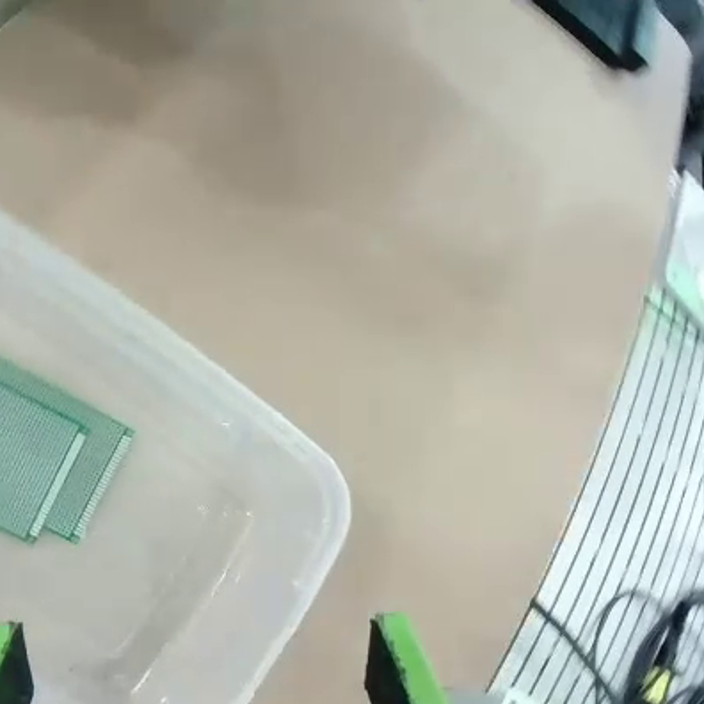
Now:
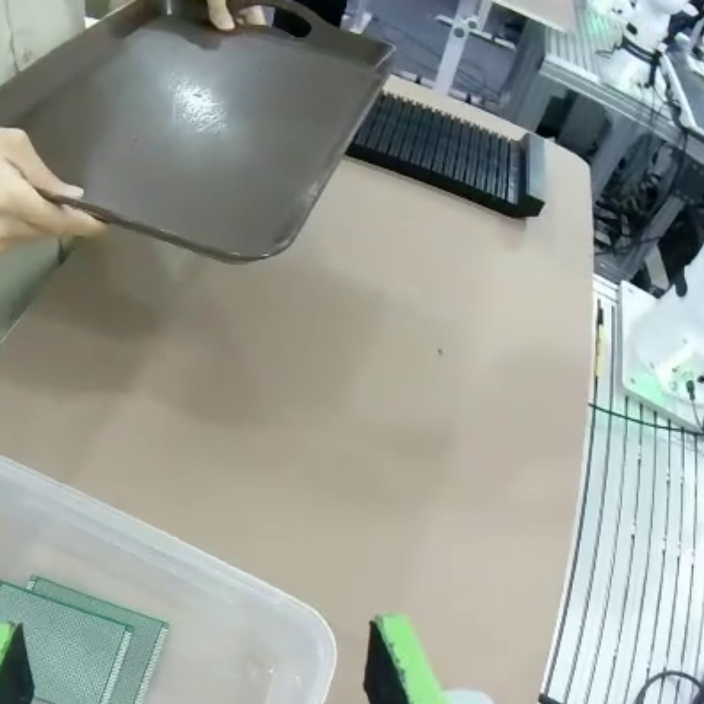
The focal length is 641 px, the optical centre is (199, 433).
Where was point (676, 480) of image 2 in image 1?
[690, 396]
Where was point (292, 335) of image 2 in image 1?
[346, 104]
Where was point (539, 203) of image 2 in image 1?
[640, 61]
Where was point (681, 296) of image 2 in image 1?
out of view
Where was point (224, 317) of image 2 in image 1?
[269, 63]
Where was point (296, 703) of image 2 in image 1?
[282, 571]
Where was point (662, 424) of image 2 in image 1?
[691, 331]
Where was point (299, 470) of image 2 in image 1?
[327, 267]
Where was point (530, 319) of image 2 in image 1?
[608, 175]
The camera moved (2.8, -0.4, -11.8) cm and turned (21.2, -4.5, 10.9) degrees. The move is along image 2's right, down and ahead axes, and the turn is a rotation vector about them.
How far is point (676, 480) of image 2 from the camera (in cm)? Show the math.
Same point in image 1: (690, 396)
Lens distortion: too large to triangulate
Estimated depth: about 74.7 cm
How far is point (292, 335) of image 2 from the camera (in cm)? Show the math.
Same point in image 1: (346, 104)
Lens distortion: too large to triangulate
Estimated depth: about 64.1 cm
